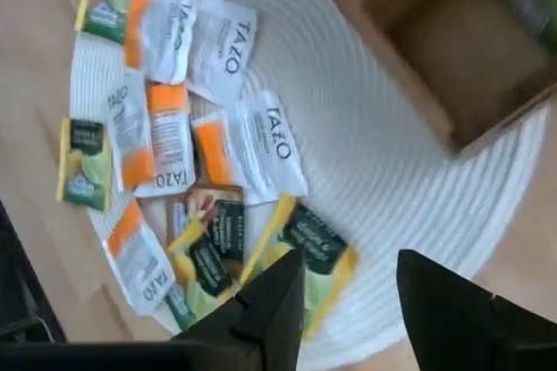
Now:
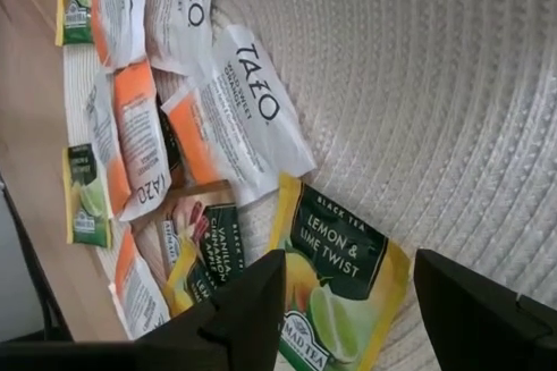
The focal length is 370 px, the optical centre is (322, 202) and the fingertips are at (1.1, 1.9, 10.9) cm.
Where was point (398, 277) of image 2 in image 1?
[349, 264]
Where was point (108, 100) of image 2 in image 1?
[142, 102]
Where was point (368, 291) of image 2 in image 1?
[331, 270]
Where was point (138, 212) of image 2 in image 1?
[154, 193]
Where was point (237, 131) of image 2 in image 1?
[255, 156]
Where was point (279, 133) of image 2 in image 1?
[288, 168]
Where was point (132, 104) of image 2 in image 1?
[165, 113]
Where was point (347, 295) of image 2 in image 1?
[318, 271]
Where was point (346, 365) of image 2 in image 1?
[310, 312]
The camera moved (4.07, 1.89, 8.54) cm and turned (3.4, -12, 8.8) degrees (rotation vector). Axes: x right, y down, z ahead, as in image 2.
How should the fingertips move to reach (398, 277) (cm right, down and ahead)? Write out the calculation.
Same point in image 1: (349, 264)
Lens distortion: small
Corrected for the turn = (349, 264) rotated by (-3.4, 12, -8.8) degrees = (441, 279)
Parallax in x = 441 - 398 = 43 px
Pixels from centre = 441 - 322 = 119 px
Depth = (focal length · move right - pixels from centre · move ahead) / parallax = (370 · 4.07 - 119 · 8.54) / 43 = (1505.9 - 1016.26) / 43 = 489.64 / 43 = 11.4 cm
Right of the camera = (x - centre x) · depth / focal length = (398 - 322) · 11.4 / 370 = 2.3 cm
Down from the camera = (y - centre y) · depth / focal length = (277 - 202) · 11.4 / 370 = 2.3 cm
From the fingertips = (right, down, depth) - fingertips = (2.3, 2.3, 11.4) - (1.1, 1.9, 10.9) = (1.2, 0.4, 0.5) cm
Is that point where the fingertips would close? yes
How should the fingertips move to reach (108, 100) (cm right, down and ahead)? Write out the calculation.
Same point in image 1: (142, 102)
Lens distortion: small
Corrected for the turn = (142, 102) rotated by (-3.4, 12, -8.8) degrees = (221, 152)
Parallax in x = 221 - 108 = 113 px
Pixels from centre = 221 - 322 = -101 px
Depth = (focal length · move right - pixels from centre · move ahead) / parallax = (370 · 4.07 - (-101) · 8.54) / 113 = (1505.9 - (-862.54)) / 113 = 2368.44 / 113 = 21.0 cm
Right of the camera ≈ -12.3 cm
Down from the camera ≈ -5.9 cm
From the fingertips = (right, down, depth) - fingertips = (-12.3, -5.9, 21.0) - (1.1, 1.9, 10.9) = (-13.4, -7.8, 10.1) cm
Is that point where the fingertips would close? no
